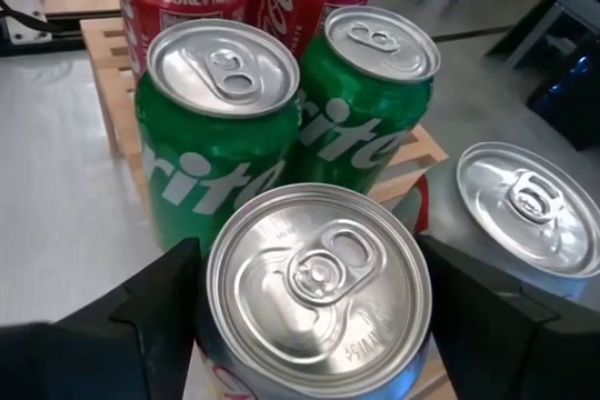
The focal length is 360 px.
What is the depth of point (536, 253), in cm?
10.7
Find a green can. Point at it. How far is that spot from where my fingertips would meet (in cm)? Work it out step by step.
Where the fingertips would meet: at (310, 261), depth ≈ 10.9 cm
Green can: at (218, 116), depth ≈ 11.6 cm
Ahead = object depth - fingertip depth = 11.6 - 10.9 = 0.7 cm
Right of the fingertips ≈ -2.9 cm
Down from the fingertips ≈ -4.5 cm
Straight-line distance = √(ahead² + right² + down²) = √(0.7² + (-2.9)² + (-4.5)²) = 5.4 cm
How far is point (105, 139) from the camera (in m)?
0.46
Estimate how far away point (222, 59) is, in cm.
12.8
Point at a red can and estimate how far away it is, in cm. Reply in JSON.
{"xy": [292, 18], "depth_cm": 21.5}
